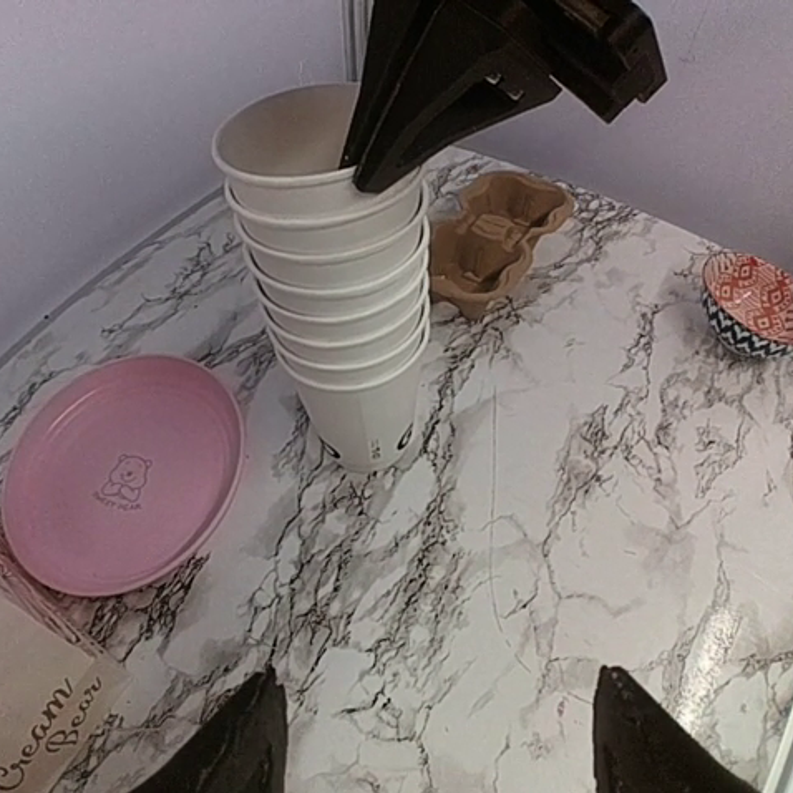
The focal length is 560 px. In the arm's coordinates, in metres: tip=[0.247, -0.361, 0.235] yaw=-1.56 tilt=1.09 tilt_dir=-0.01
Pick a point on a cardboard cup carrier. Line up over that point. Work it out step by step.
Cardboard cup carrier: at (498, 241)
Where the gripper would land: (423, 754)
Gap right in the picture ≈ 0.062 m
Gap up in the picture ≈ 0.392 m
Picture right, in the arm's axes = (cos(yaw), sin(yaw)) = (cos(-1.56), sin(-1.56)) = (0.011, -1.000)
Picture up, in the arm's axes = (-sin(yaw), cos(yaw)) = (1.000, 0.011)
Move = gap right × picture right + gap up × picture up = 0.062 × (0.011, -1.000) + 0.392 × (1.000, 0.011) = (0.393, -0.058) m
New position = tip + move = (0.247, -0.361) + (0.393, -0.058) = (0.640, -0.419) m
Distance to move = √(0.393² + (-0.058)²) = 0.397 m
Lined up to begin with (within 0.02 m)? 0.397 ≥ 0.02, so no
